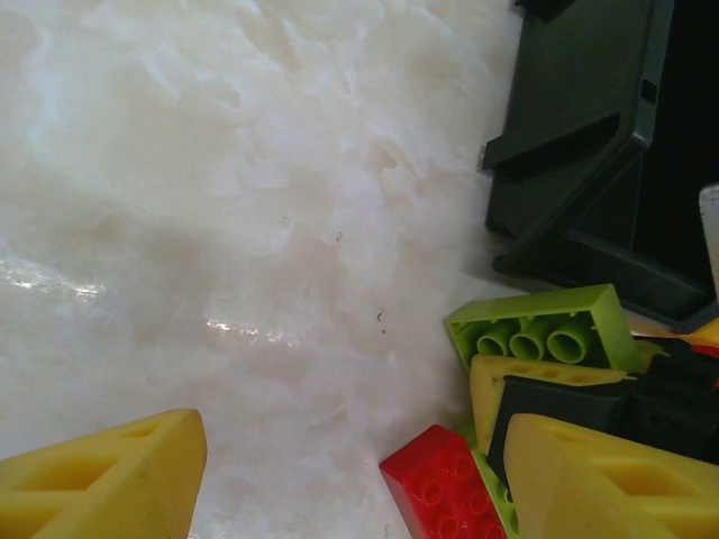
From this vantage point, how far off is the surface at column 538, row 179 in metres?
Around 0.177 metres.
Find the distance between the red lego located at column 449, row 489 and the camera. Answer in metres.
Around 0.168 metres.
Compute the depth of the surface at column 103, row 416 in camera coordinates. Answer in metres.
Around 0.142 metres.
